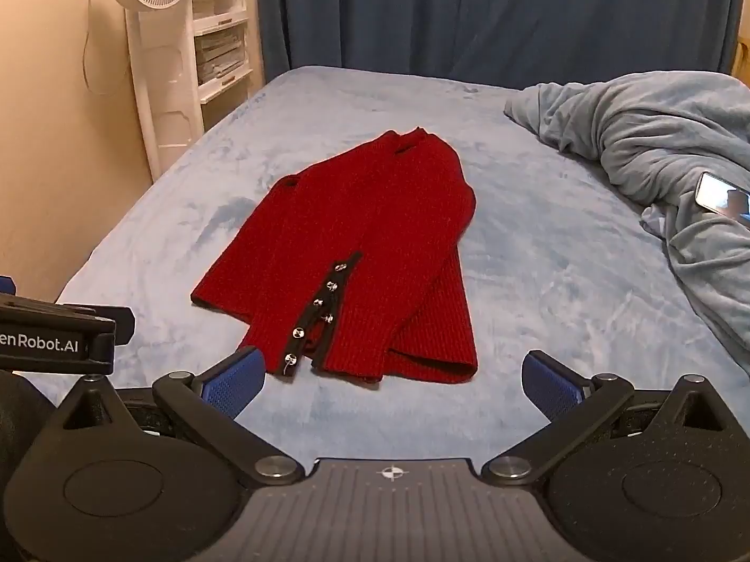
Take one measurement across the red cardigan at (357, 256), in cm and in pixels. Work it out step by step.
Actual span ~ 33.6 cm
Edge pixels: (218, 258), (457, 255)
Span in the image = sqrt((457 - 218)**2 + (258 - 255)**2) = 239 px
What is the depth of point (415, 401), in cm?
39.2
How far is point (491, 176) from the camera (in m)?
0.819
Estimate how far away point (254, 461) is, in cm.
5.8
